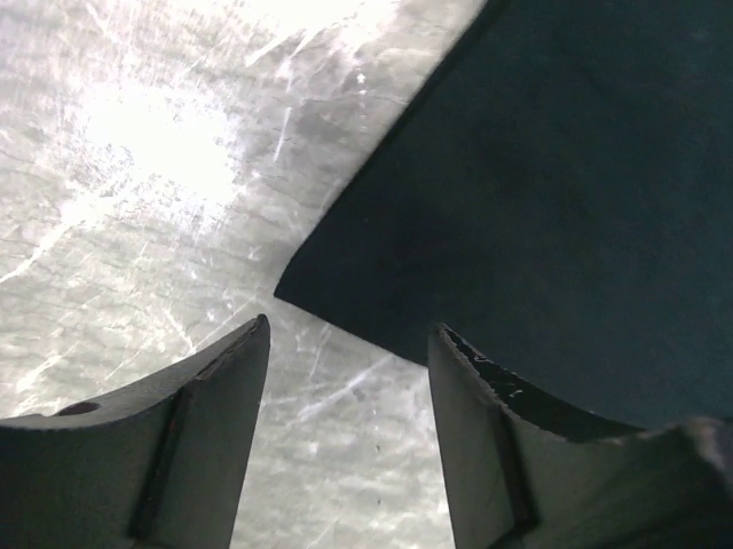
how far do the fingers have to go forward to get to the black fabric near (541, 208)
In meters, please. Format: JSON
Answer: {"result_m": 0.063}
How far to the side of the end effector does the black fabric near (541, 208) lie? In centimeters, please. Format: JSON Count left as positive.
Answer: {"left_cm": -8.0}
